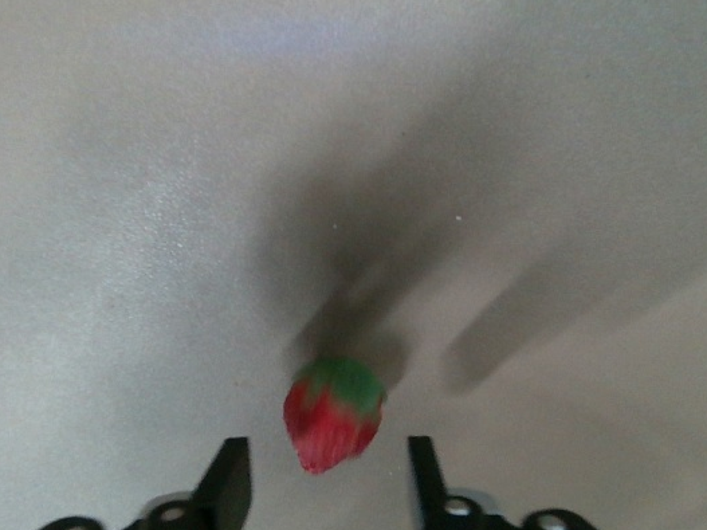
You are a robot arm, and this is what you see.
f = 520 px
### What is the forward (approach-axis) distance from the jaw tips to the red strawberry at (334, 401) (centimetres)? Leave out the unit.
0.8

